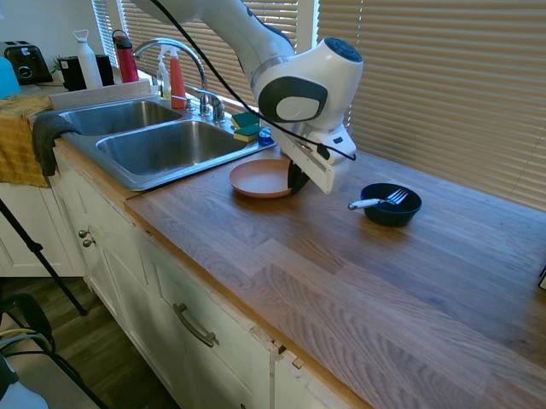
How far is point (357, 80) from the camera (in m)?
0.517
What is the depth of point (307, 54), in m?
0.496
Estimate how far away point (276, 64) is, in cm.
49.4
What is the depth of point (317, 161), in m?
0.634
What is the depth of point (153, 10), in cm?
36.4
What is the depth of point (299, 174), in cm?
70.0
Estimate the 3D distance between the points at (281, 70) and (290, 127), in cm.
17.9
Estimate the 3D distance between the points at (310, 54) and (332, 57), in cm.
3.3
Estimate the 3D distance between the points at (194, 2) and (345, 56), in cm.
22.5
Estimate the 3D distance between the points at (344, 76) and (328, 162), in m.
0.145
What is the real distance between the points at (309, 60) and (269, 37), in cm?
9.5
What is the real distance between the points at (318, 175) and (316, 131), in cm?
9.4
